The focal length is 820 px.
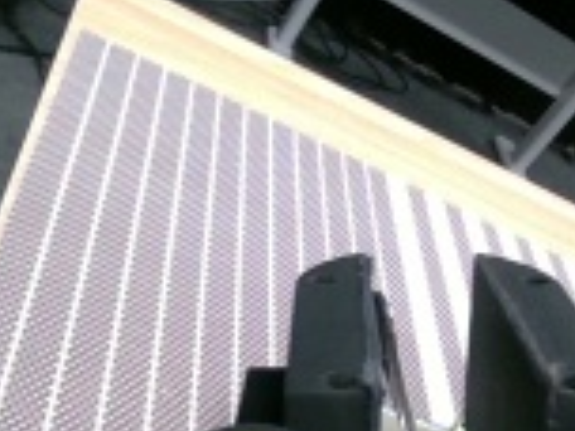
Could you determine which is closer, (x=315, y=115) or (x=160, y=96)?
(x=160, y=96)

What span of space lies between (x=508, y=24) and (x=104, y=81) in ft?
6.007

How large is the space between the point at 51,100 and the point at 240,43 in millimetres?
140

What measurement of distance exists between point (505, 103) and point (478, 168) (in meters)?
2.169

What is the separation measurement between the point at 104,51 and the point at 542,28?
187.3cm

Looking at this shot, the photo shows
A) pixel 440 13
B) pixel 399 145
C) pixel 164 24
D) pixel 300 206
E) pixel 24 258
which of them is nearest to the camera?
pixel 24 258

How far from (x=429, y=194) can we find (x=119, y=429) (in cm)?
23.3

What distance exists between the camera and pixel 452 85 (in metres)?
2.510

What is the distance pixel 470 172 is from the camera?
455 mm

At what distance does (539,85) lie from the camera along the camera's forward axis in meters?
2.120

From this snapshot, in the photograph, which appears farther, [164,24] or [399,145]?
[399,145]

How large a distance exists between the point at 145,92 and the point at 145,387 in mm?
151

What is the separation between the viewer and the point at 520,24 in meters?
2.012

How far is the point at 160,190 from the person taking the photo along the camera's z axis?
301 millimetres

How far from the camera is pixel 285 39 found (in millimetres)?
1986

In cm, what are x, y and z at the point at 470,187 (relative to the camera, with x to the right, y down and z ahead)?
(10.0, -1.5, 44.1)

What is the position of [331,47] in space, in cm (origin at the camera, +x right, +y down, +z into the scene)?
(12.2, -45.1, 223.9)

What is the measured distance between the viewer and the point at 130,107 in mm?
331

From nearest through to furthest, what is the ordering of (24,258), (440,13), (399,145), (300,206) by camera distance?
1. (24,258)
2. (300,206)
3. (399,145)
4. (440,13)

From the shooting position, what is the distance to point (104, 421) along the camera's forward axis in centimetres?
21.6

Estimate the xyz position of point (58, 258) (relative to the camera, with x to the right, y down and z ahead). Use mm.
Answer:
(-68, 13, 251)

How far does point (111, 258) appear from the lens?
0.262 m

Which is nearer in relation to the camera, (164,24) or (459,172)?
(164,24)
